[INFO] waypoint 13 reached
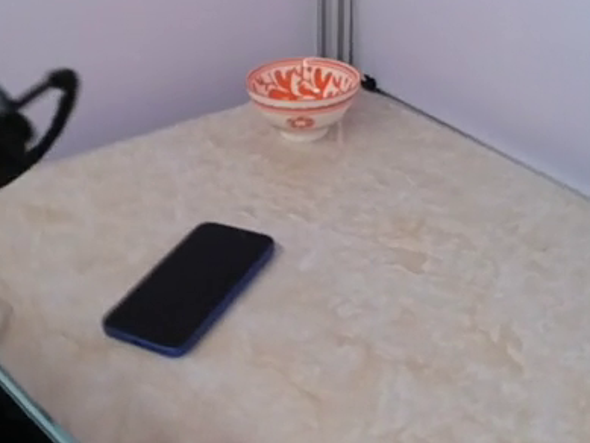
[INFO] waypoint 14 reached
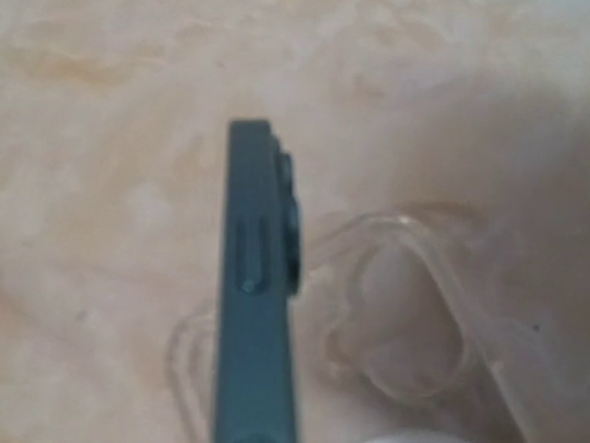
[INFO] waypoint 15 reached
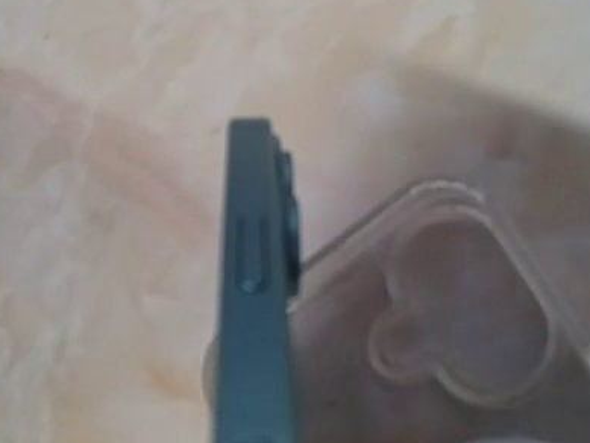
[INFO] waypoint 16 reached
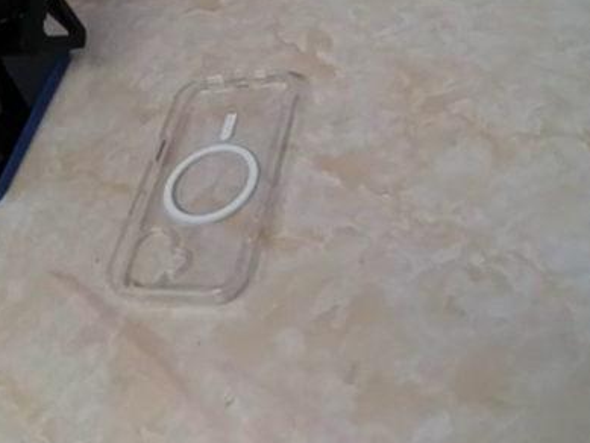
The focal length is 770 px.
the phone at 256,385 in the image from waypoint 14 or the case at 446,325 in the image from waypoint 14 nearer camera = The phone
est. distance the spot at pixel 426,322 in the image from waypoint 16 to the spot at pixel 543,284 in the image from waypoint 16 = 5.2 cm
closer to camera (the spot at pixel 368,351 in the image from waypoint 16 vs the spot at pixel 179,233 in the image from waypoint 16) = The spot at pixel 368,351 in the image from waypoint 16
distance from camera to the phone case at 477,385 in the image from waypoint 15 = 15.0 cm
